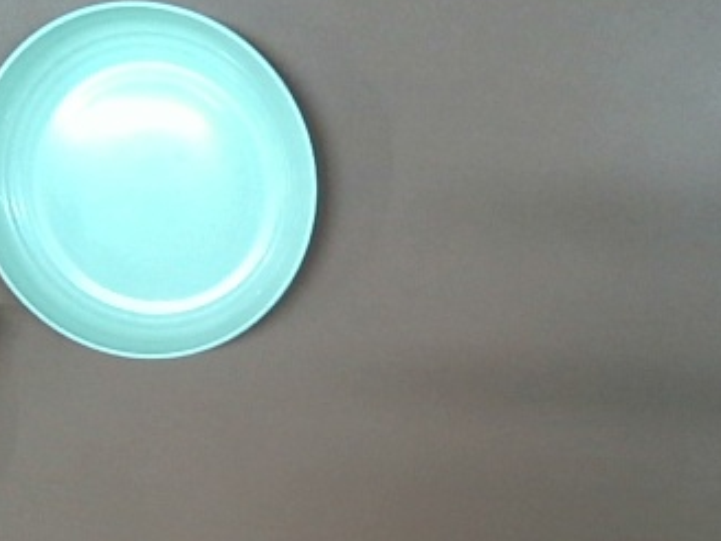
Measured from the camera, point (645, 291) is 21 inches away.
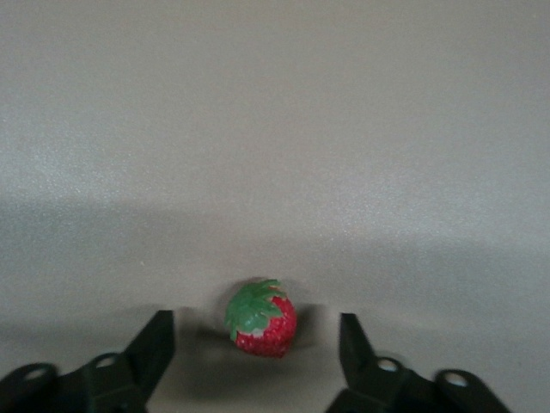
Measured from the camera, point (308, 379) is 6 inches away.
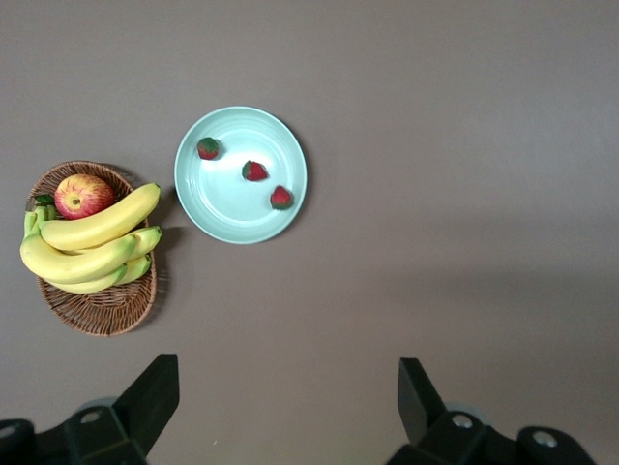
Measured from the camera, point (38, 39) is 22 inches away.
